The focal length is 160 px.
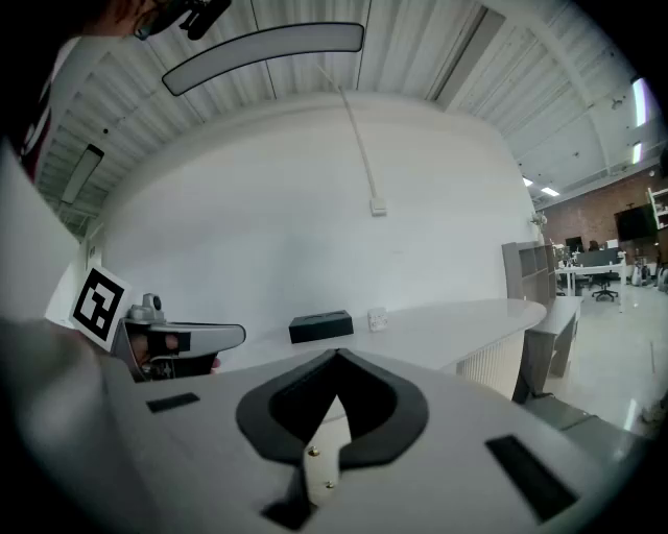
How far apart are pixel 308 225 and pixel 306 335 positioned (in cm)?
55.7

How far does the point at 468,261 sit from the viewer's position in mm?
837

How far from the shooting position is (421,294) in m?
0.822

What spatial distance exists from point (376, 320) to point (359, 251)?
0.390 meters

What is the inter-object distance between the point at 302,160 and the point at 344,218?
481 millimetres

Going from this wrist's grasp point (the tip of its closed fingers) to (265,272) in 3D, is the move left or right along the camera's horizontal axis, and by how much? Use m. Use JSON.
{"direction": "left", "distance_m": 0.372}

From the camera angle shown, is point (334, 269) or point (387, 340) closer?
point (387, 340)

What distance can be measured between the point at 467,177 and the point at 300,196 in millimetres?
1224

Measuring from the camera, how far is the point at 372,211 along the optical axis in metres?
0.836

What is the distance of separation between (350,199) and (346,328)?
26.57 inches

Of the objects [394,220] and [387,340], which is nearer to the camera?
[387,340]

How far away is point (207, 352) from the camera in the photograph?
118 millimetres

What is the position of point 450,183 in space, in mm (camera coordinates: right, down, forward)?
(800, -598, 867)

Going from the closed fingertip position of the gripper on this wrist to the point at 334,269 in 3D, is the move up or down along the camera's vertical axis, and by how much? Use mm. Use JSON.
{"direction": "up", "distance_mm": 49}

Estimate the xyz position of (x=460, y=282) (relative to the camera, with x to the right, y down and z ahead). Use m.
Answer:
(0.786, 0.083, 0.830)

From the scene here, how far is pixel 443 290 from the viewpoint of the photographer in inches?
32.48

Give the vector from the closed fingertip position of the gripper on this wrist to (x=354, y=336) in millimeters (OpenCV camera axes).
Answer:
(78, 198, 449)

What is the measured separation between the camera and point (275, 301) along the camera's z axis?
2.640ft

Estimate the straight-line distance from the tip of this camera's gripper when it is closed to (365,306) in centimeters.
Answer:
74.1

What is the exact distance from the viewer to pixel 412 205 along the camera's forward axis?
85.0 cm

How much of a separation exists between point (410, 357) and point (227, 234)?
105.4cm

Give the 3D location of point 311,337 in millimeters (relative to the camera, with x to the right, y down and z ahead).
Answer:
(-90, 261, 566)

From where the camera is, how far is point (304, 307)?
80.6 centimetres

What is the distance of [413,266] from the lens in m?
0.829

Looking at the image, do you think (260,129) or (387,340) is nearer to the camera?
(387,340)
